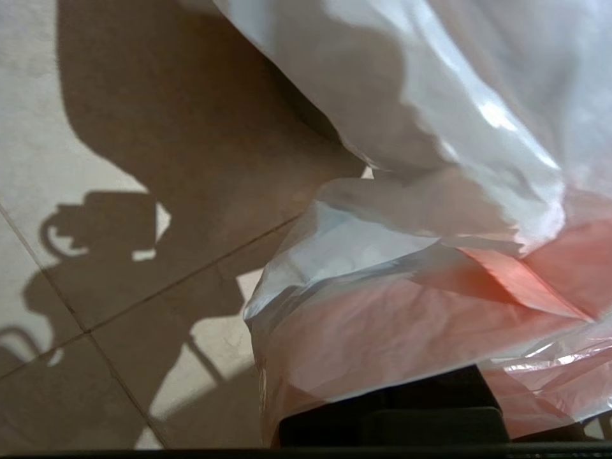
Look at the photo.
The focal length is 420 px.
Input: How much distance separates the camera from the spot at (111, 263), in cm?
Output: The spot at (111, 263) sits about 35.0 cm away.
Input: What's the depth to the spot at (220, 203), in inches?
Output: About 14.7 in from the camera.
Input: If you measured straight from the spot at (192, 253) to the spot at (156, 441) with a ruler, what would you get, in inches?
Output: About 7.0 in apart.
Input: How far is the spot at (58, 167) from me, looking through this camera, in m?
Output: Its depth is about 0.332 m.
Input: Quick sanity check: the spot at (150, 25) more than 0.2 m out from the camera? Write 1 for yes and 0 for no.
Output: 1
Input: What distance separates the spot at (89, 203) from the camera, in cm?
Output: Around 34.2 cm.
